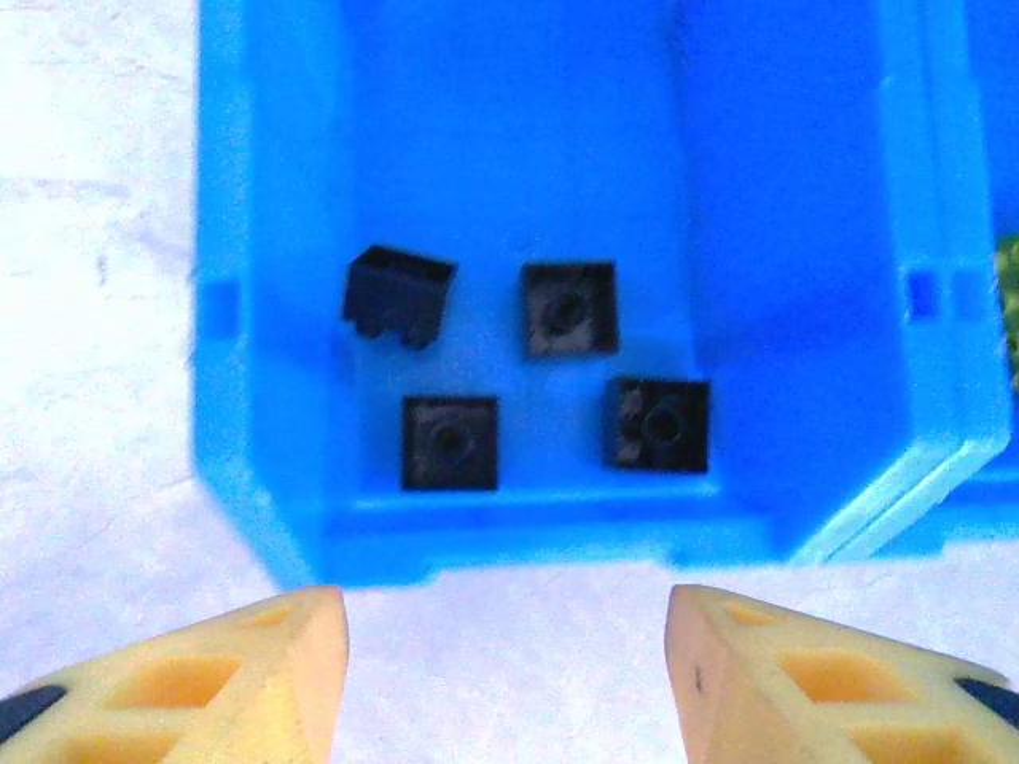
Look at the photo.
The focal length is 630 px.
How wide is the tiny black squarish plastic brick at (398, 290), for grasping purposes?
=> Somewhere near 0.031 m.
Before I do anything, I need to know how wide the black one-stud square at (451, 433) is.
=> Approximately 0.030 m.
